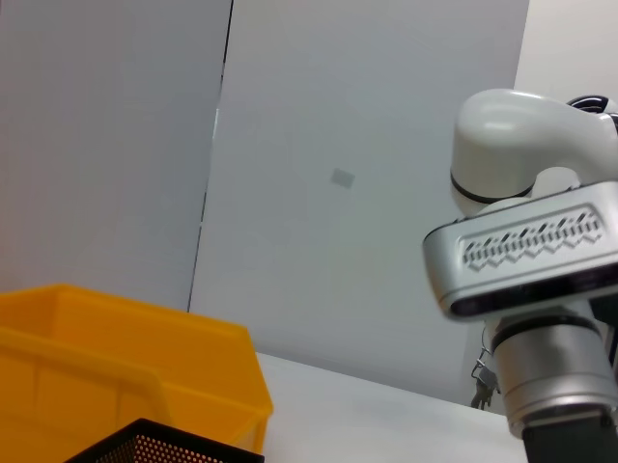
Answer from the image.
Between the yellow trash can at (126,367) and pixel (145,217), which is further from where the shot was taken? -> pixel (145,217)
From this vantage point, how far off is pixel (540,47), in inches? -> 93.2in
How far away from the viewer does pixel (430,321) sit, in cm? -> 79.8cm
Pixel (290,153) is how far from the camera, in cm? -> 82.8cm
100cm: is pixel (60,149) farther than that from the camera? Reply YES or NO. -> NO
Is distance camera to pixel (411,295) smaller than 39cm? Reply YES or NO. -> NO
